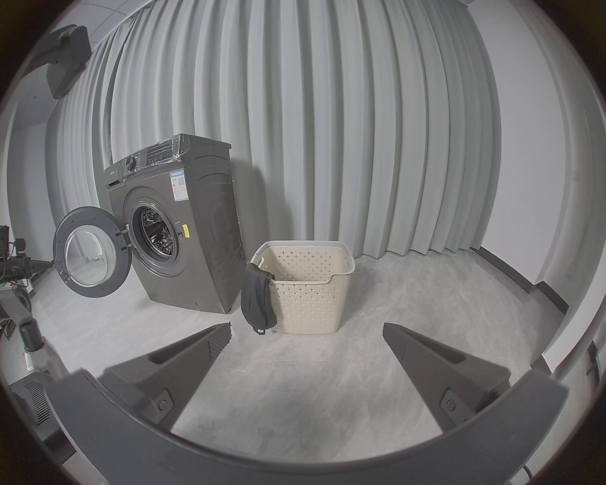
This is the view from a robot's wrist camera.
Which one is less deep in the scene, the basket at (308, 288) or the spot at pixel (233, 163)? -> basket at (308, 288)
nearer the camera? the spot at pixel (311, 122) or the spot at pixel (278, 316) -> spot at pixel (278, 316)
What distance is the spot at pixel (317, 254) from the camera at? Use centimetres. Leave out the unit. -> 76.4
